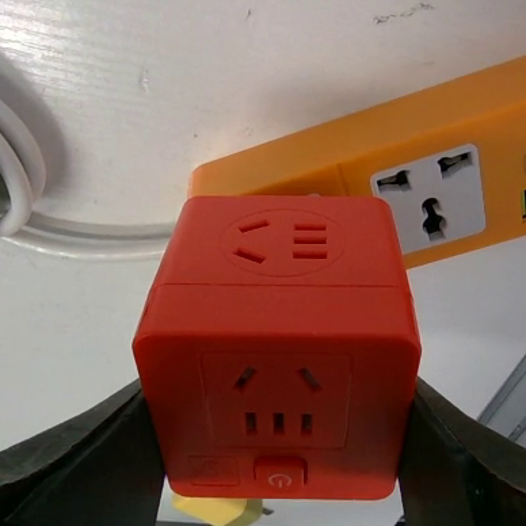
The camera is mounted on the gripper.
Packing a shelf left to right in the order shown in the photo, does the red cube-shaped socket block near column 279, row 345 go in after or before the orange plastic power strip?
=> before
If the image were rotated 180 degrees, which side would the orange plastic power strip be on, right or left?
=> left
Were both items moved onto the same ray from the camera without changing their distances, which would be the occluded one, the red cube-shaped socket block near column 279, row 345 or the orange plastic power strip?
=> the orange plastic power strip
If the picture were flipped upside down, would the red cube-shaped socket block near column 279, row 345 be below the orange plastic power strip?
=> no
